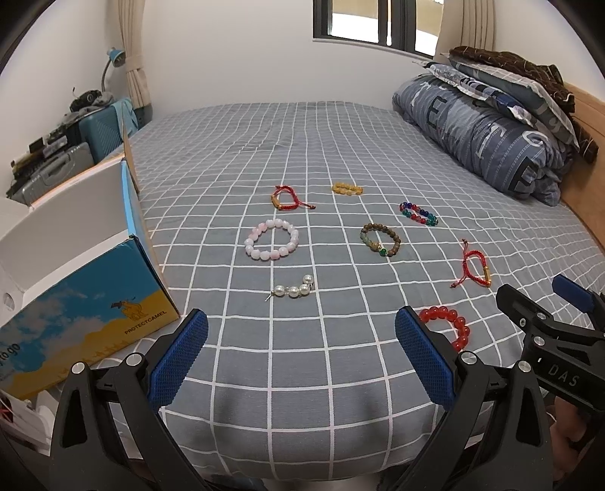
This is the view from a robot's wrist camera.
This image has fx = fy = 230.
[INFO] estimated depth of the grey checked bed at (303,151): 639 mm.
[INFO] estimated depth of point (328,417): 149 mm.
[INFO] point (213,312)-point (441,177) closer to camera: Point (213,312).
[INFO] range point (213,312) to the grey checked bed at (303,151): 551 mm.
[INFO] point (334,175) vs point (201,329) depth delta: 395 mm.
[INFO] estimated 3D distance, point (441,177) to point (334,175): 315 mm.
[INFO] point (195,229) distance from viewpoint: 330 mm.
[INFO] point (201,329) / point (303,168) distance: 485 mm.
